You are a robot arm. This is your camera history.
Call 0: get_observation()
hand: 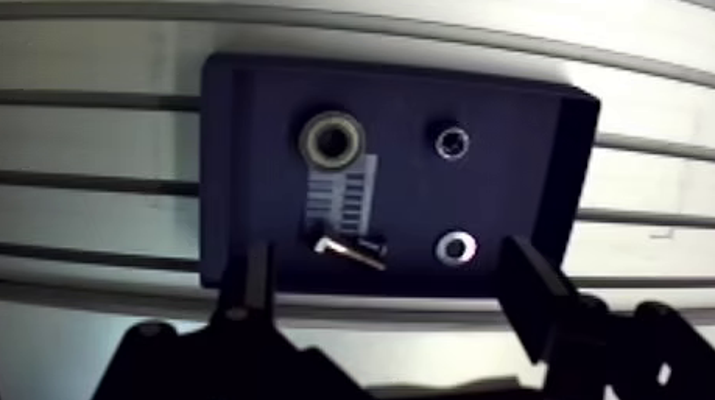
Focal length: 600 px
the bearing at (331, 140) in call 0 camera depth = 0.315 m
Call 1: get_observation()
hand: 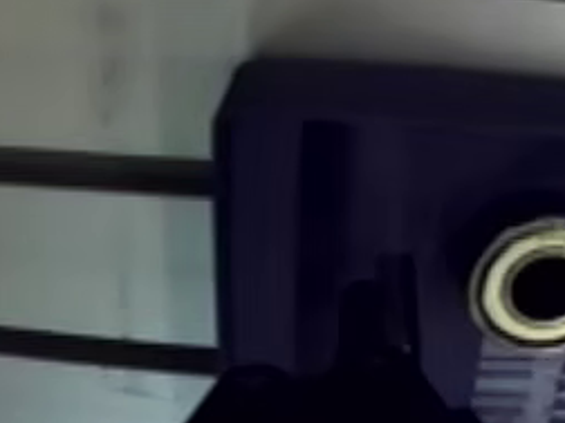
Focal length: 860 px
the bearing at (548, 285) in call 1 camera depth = 0.178 m
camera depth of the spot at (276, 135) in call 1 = 0.149 m
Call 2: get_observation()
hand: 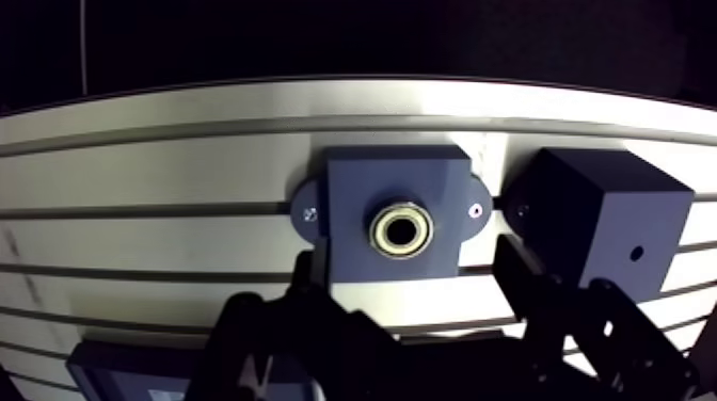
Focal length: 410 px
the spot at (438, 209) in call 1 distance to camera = 0.180 m
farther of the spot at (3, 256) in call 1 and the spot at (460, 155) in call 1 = The spot at (3, 256) in call 1
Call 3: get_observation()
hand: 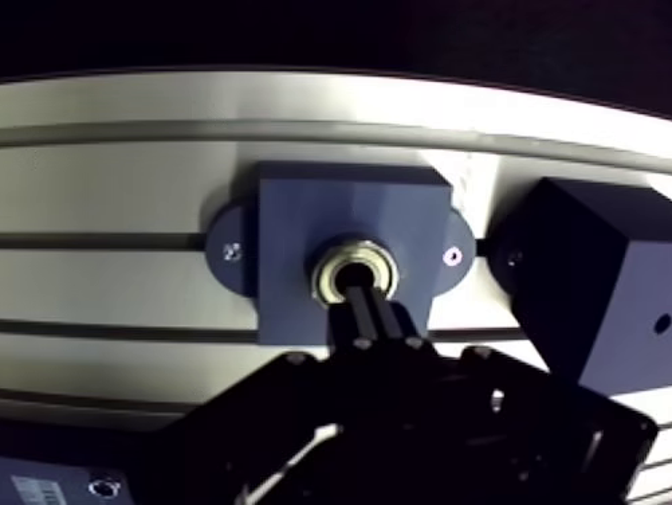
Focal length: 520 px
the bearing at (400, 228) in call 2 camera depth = 0.218 m
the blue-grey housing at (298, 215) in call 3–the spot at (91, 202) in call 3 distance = 0.091 m
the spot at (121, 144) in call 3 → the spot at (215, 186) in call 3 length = 0.043 m
